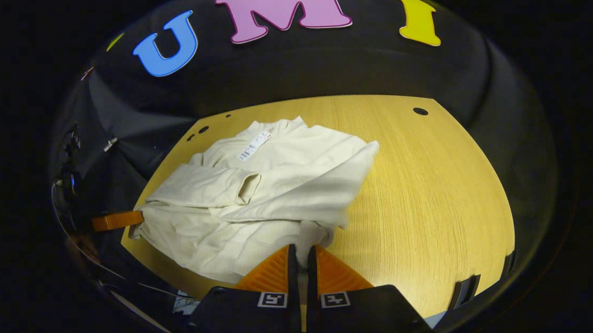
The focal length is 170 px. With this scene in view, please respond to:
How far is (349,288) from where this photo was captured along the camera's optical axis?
2.60 inches

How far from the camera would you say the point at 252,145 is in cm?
47.5

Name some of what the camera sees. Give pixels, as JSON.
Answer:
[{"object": "garment", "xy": [257, 196]}]

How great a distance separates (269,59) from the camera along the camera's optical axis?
1.407ft

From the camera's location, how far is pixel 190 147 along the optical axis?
582 mm

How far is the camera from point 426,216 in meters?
0.224

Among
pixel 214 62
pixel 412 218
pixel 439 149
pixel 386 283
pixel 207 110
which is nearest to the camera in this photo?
pixel 386 283

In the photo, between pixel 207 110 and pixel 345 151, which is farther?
pixel 207 110

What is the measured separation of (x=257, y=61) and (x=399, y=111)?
497 millimetres

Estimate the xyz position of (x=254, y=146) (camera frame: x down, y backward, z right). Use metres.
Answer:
(-0.066, -0.469, -0.119)

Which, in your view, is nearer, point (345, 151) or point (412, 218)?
point (412, 218)

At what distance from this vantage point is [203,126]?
0.685 m

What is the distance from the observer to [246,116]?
63.1cm

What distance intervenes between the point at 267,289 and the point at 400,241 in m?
0.240

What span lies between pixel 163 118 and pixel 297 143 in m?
0.626

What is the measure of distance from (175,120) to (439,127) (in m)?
1.011

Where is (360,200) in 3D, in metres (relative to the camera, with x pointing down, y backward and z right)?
(0.069, -0.285, 0.116)

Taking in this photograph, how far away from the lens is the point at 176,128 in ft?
2.074
